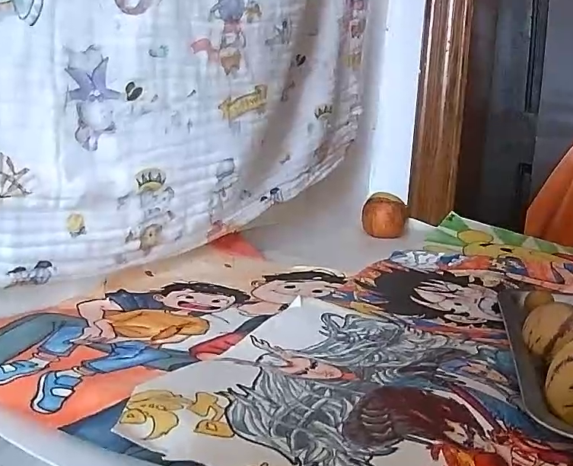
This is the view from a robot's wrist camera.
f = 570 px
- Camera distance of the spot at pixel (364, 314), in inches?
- 16.5 in.
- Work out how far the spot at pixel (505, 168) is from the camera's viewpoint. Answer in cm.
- 100.8 cm.
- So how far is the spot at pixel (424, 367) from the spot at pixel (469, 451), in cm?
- 10.4 cm.
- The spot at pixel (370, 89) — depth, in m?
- 0.856 m.
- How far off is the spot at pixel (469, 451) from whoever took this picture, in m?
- 0.216 m.
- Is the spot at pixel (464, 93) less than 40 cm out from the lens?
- No.
